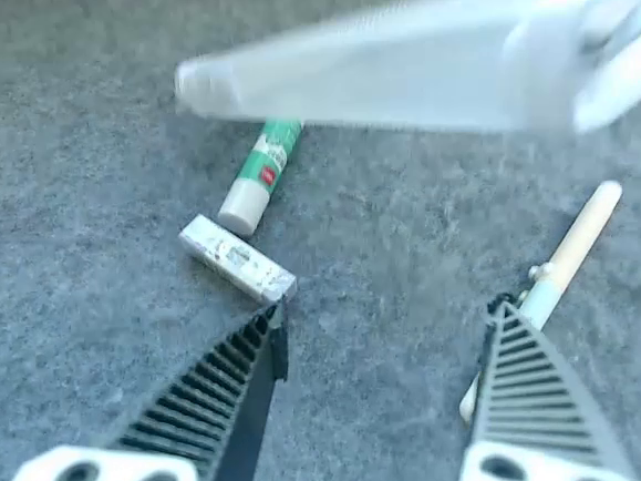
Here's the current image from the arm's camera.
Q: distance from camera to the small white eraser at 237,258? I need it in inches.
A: 9.4 inches
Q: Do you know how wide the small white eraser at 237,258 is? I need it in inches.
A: 0.7 inches
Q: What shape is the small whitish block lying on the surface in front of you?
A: a rectangular block
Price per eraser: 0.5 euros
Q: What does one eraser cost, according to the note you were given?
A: 0.5 euros
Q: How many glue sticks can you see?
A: one
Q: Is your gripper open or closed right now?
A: open
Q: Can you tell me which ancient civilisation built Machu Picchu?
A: the Inca
